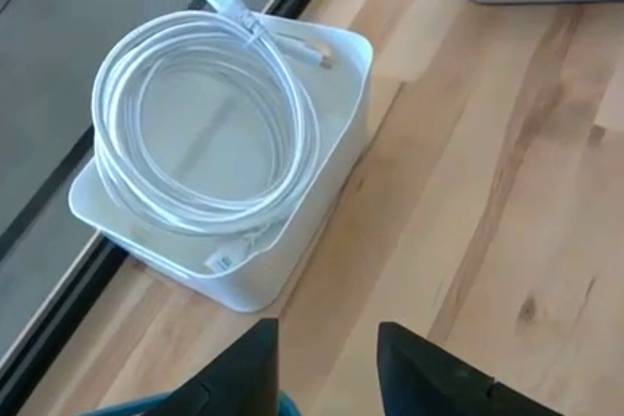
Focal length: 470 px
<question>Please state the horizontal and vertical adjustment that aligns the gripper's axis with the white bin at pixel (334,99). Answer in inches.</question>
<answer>Right 0.9 in / up 1.9 in</answer>
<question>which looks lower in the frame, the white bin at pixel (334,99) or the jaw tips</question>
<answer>The jaw tips</answer>
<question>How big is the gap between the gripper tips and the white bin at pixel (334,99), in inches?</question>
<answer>Roughly 10.3 in</answer>
